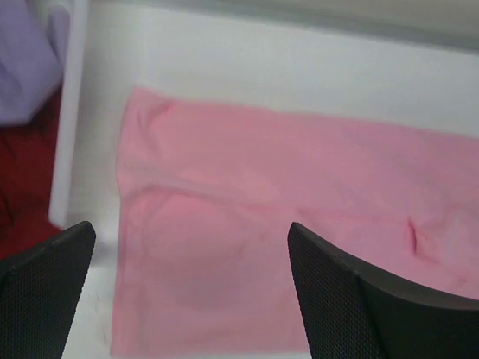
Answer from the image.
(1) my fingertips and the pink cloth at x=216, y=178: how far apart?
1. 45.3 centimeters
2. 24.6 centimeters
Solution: 2
